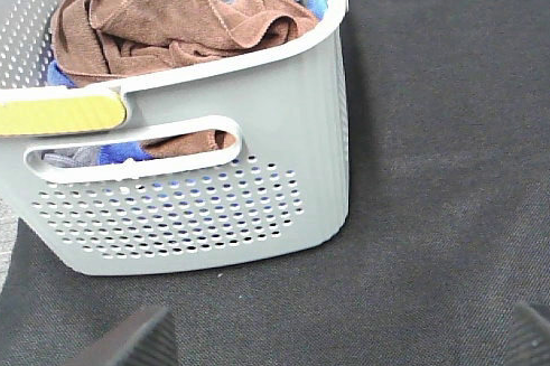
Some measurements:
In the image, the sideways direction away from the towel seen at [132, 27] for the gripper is right.
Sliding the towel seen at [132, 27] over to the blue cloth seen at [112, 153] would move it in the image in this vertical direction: down.
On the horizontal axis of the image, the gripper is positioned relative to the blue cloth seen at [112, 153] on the right.
